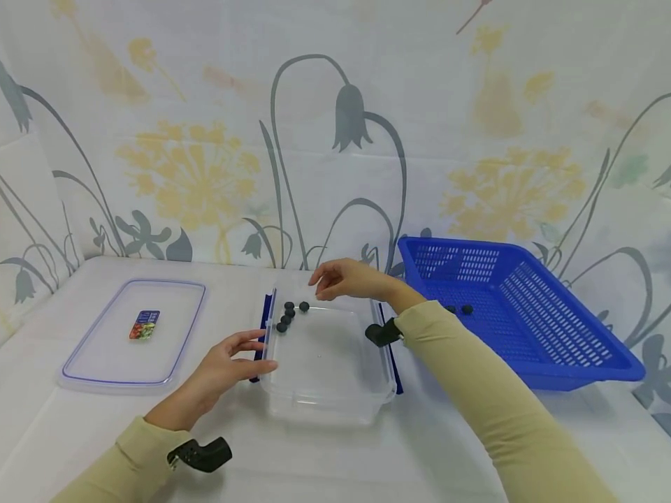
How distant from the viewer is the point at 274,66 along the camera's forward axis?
487 mm

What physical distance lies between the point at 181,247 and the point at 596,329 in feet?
2.49

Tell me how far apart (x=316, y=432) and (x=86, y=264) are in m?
0.61

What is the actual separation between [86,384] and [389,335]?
440 mm

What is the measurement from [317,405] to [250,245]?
38.1 cm

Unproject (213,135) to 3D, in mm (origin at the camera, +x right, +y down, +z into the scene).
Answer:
(-206, -219, 552)

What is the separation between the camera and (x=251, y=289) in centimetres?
67.1

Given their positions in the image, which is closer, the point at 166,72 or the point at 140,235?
the point at 166,72

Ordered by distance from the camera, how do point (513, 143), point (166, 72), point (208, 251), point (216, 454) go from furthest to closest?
1. point (208, 251)
2. point (513, 143)
3. point (166, 72)
4. point (216, 454)

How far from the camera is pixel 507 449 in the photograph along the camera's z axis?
0.32 meters

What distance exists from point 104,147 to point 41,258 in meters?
0.25

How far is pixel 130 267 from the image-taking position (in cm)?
68.5

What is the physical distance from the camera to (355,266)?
50.9 cm

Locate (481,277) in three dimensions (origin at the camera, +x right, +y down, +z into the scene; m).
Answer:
(0.321, 0.064, 0.807)

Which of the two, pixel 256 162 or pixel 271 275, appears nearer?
pixel 256 162

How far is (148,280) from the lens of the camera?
0.65 m

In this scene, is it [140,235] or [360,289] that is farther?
[140,235]

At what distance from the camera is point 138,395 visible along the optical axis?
1.491 feet

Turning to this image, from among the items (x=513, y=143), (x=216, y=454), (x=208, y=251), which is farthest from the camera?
(x=208, y=251)

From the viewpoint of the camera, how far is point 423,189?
672 mm

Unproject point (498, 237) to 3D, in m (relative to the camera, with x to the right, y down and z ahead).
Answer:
(0.340, -0.033, 0.770)

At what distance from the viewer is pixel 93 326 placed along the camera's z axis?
1.717 ft

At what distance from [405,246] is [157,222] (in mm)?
515
